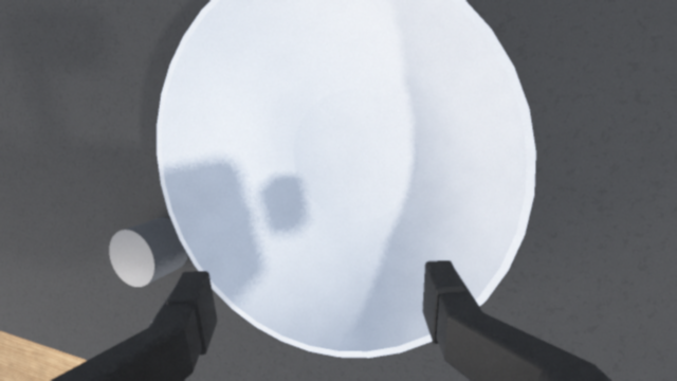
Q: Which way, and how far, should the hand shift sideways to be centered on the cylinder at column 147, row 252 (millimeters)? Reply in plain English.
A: 115 millimetres to the left to line up with the cylinder at column 147, row 252.
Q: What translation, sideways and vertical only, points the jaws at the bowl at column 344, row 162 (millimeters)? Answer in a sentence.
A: The offset is 14 millimetres to the right and 8 millimetres up.
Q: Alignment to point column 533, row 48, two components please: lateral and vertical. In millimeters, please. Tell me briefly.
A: 102 millimetres to the right and 71 millimetres up.
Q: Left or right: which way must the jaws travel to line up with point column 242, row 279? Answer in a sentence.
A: That's left.
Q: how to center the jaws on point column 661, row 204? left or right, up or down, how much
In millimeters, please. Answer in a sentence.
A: The move is 155 millimetres to the right and 6 millimetres up.
